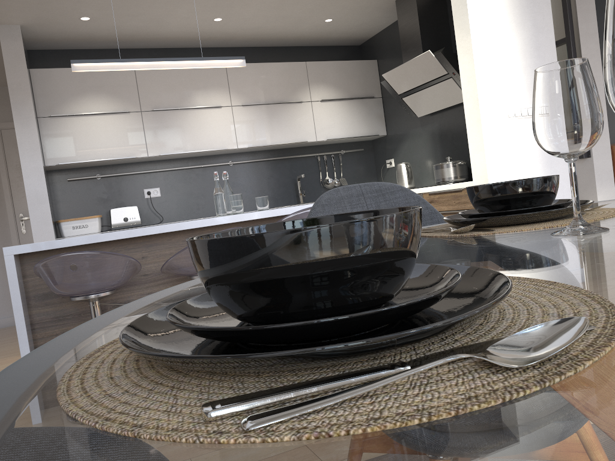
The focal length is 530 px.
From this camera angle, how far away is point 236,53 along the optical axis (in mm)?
5341

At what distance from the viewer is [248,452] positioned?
7.8 inches

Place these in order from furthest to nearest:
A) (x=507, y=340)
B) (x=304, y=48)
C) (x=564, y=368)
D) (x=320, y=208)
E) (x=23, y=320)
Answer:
(x=304, y=48) → (x=23, y=320) → (x=320, y=208) → (x=507, y=340) → (x=564, y=368)

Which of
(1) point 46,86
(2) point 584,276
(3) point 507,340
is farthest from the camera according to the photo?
(1) point 46,86

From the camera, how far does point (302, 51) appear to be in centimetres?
562

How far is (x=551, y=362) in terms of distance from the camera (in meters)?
0.24

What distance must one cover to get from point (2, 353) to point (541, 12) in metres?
4.83

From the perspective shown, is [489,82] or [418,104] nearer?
[489,82]

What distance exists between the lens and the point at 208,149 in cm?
490

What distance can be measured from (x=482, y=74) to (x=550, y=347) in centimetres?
360

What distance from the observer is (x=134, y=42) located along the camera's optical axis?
479 cm

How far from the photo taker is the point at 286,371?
0.28 meters

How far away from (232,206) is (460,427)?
3.00m

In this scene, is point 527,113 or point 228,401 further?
point 527,113

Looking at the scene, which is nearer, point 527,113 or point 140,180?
point 527,113

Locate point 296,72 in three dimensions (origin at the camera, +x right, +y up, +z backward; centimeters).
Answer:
(-10, 156, -525)

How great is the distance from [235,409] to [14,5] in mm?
4337

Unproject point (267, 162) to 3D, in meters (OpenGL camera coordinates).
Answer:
(-0.41, 0.70, -5.46)

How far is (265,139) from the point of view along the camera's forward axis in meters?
5.12

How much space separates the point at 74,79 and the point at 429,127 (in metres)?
3.15

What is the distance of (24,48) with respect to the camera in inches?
166

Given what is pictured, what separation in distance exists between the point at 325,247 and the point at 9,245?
6.17 metres

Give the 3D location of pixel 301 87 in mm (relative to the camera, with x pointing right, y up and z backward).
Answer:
(-56, 1417, -5269)
